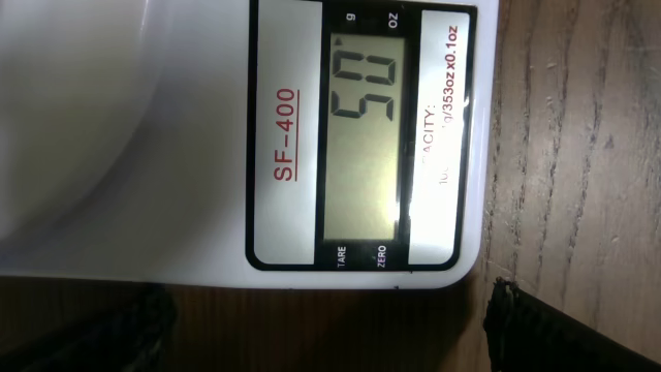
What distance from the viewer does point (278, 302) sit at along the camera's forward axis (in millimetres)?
105

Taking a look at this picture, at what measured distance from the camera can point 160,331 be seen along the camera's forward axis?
92 mm

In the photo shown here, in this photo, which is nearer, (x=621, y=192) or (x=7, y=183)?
(x=7, y=183)

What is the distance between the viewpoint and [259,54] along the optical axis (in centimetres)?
8.4

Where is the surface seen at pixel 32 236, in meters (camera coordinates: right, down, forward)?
(-0.074, 0.012, 0.082)

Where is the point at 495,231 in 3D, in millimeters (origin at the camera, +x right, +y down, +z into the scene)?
(50, 14, 103)

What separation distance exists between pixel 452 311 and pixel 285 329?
53 millimetres

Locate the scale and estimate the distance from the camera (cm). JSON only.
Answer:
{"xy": [156, 155], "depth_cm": 8.6}

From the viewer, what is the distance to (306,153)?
8.7cm

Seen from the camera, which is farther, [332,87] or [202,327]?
[202,327]

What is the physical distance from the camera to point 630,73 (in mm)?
98

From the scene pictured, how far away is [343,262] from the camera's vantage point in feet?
0.29

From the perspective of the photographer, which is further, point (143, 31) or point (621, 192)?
point (621, 192)

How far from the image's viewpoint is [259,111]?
8.5cm

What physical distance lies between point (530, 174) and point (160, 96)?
0.11 metres

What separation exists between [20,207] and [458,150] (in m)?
0.11

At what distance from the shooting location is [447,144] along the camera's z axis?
8.8 centimetres

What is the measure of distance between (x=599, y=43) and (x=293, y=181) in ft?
0.32
